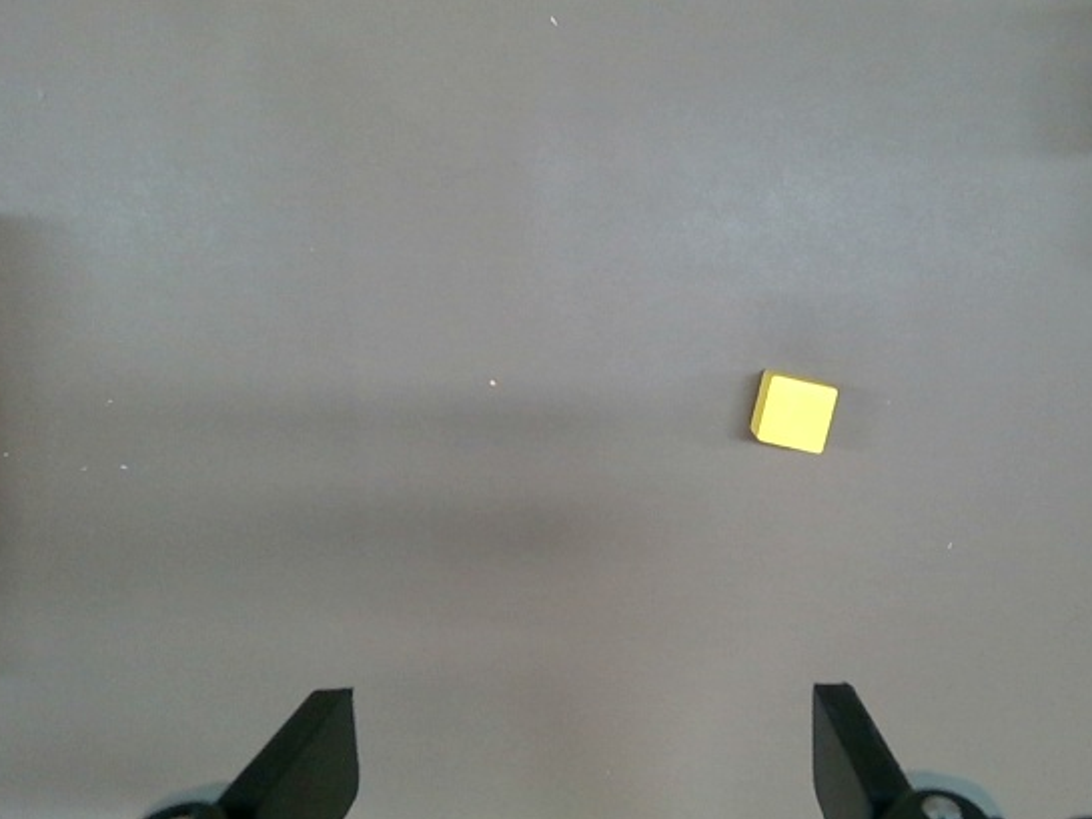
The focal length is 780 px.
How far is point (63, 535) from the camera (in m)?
0.648
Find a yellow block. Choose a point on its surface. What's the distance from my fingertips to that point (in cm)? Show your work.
Where the fingertips would meet: at (585, 699), depth: about 16.4 cm
Yellow block: at (794, 405), depth: about 56.1 cm
Ahead = object depth - fingertip depth = 56.1 - 16.4 = 39.7 cm
Right of the fingertips: about 12.5 cm
Down from the fingertips: about -6.9 cm
Distance = sqrt(ahead^2 + right^2 + down^2) = sqrt(39.7^2 + 12.5^2 + (-6.9)^2) = 42.2 cm
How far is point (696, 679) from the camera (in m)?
0.653
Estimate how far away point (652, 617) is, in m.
0.645
